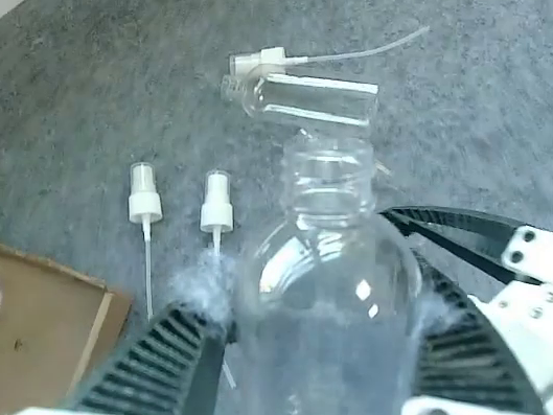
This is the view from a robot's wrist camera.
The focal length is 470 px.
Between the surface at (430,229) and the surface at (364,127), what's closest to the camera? Looking at the surface at (430,229) and the surface at (364,127), the camera sits closer to the surface at (430,229).
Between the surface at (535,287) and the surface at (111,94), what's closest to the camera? Looking at the surface at (535,287) and the surface at (111,94), the camera sits closer to the surface at (535,287).
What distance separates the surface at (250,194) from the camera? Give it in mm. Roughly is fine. In this image, the depth of the surface at (250,194) is roughly 343 millimetres.
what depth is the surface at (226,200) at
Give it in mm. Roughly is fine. From the lens, the surface at (226,200) is about 329 millimetres away.
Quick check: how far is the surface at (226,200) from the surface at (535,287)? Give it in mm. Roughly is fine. The vector from the surface at (226,200) to the surface at (535,287) has a length of 200 millimetres.
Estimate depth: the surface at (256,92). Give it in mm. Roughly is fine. Relative to the camera, the surface at (256,92) sits at a depth of 361 millimetres.
